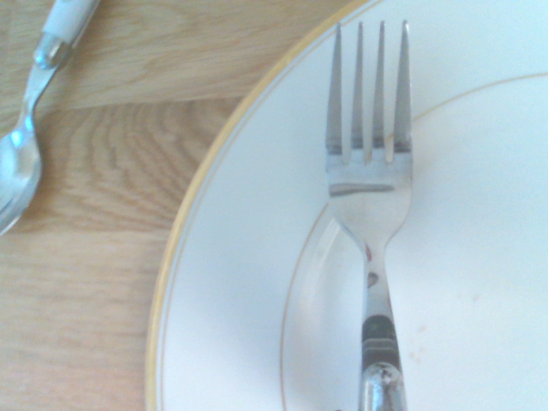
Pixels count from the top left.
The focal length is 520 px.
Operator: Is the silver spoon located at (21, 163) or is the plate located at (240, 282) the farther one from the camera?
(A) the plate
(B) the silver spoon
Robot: (B) the silver spoon
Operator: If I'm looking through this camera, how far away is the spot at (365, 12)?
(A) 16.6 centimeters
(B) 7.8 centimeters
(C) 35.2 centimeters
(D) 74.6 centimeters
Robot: (A) 16.6 centimeters
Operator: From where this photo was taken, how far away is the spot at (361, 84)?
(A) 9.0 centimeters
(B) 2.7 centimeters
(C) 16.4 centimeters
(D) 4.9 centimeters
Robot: (C) 16.4 centimeters
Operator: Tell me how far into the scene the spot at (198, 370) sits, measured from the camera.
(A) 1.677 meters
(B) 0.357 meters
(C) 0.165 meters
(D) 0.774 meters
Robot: (C) 0.165 meters
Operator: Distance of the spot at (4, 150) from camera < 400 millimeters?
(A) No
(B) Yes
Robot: (B) Yes
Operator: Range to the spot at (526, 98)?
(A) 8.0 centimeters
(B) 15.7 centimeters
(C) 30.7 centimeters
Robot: (B) 15.7 centimeters
